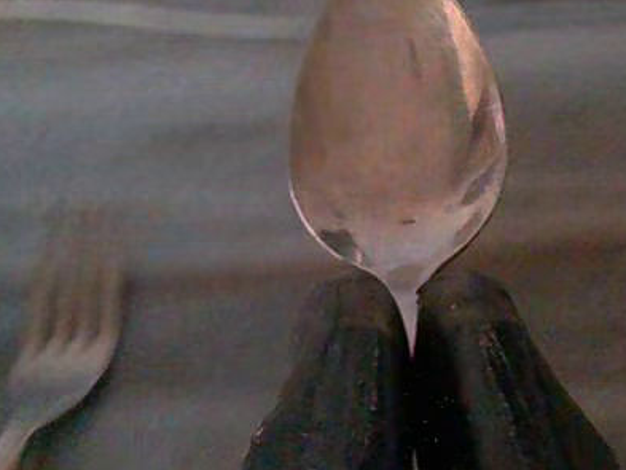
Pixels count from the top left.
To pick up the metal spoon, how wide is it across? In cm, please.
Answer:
Around 4.4 cm, I'd say.
